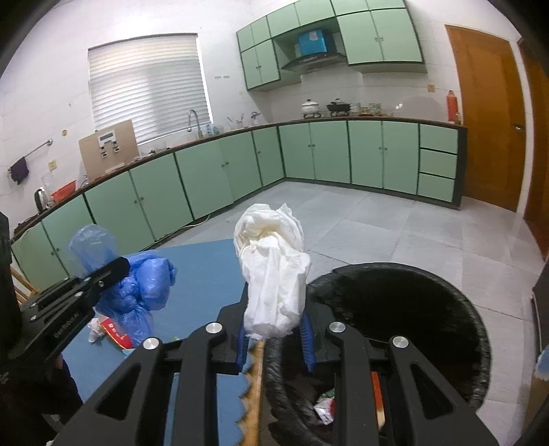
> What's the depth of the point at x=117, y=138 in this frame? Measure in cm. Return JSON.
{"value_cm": 128.0}
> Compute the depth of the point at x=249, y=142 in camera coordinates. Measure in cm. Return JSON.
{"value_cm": 210.6}
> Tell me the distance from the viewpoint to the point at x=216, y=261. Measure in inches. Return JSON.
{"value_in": 18.4}
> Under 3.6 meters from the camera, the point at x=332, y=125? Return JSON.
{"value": true}
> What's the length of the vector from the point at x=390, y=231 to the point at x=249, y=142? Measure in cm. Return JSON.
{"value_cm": 165.2}
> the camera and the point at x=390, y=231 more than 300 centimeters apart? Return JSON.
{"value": false}
